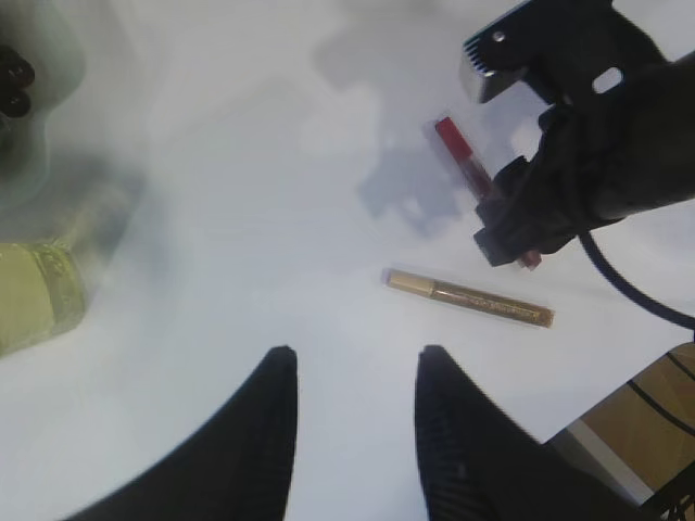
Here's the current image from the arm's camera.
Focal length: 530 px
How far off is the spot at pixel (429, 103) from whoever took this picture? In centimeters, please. 39.6 centimeters
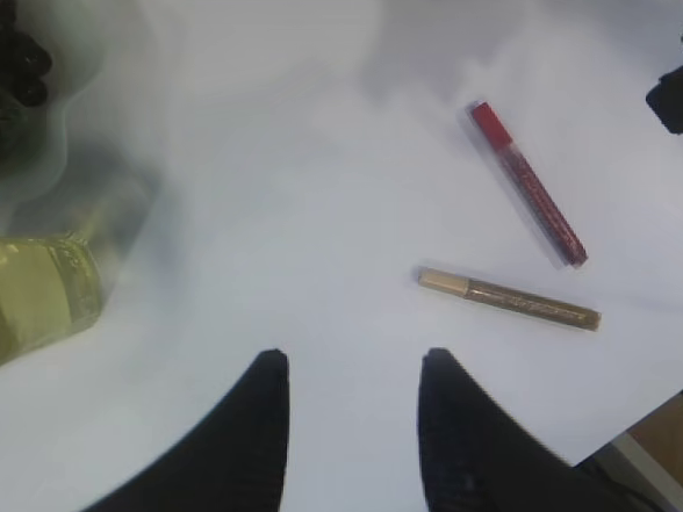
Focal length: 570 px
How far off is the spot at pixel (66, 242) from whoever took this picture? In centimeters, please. 34.5 centimeters
